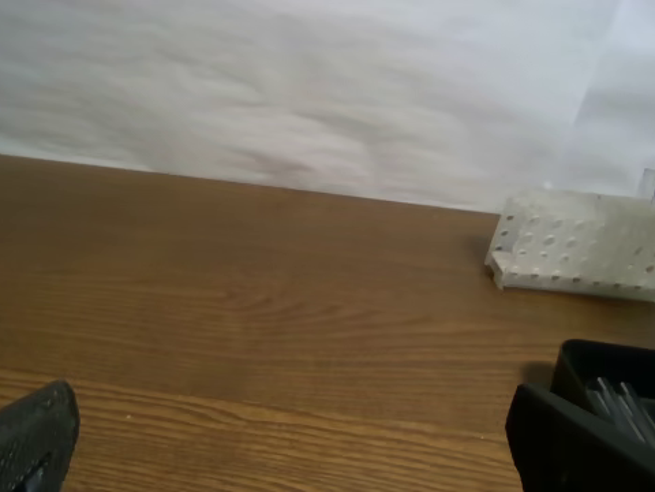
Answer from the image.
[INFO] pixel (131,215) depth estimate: 20.2 inches
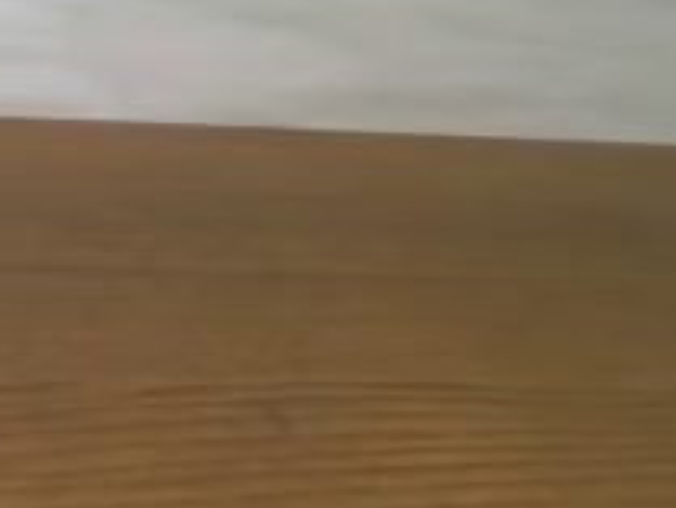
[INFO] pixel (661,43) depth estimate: 28.4 inches
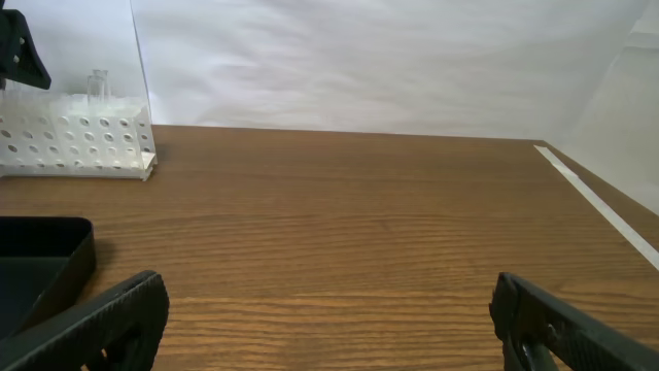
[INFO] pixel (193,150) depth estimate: 20.7 inches
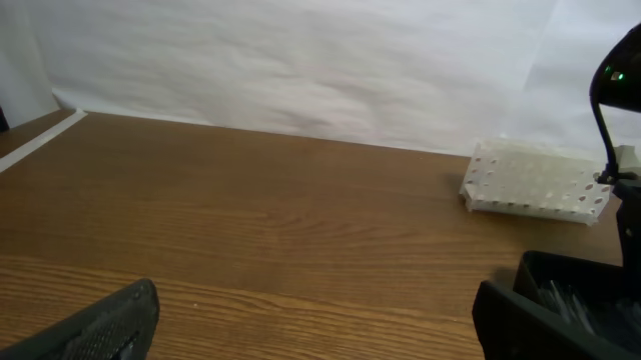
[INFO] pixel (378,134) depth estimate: 24.5 inches
